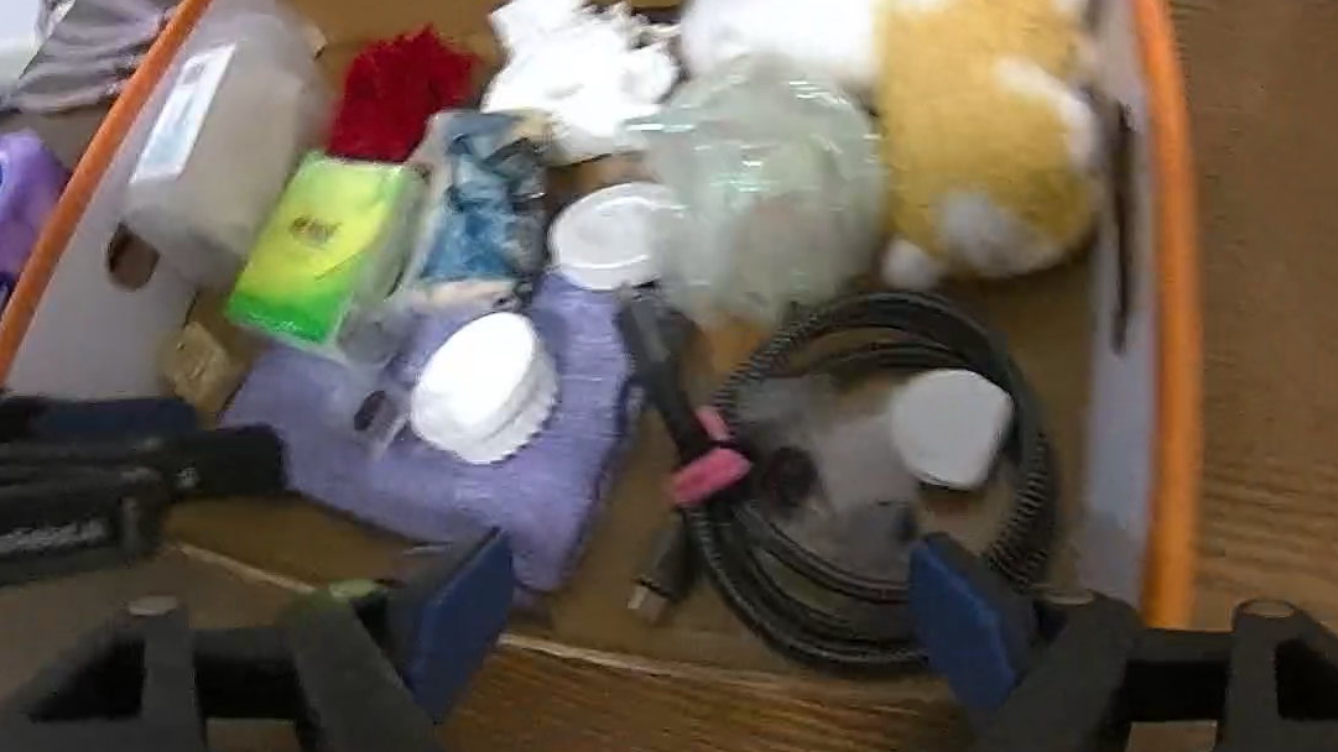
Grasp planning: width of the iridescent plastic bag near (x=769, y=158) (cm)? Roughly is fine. 5 cm, roughly.
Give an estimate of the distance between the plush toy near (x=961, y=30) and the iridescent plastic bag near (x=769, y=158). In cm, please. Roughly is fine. Roughly 6 cm in a straight line.
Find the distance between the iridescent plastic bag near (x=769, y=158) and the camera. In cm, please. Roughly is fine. About 21 cm from the camera.
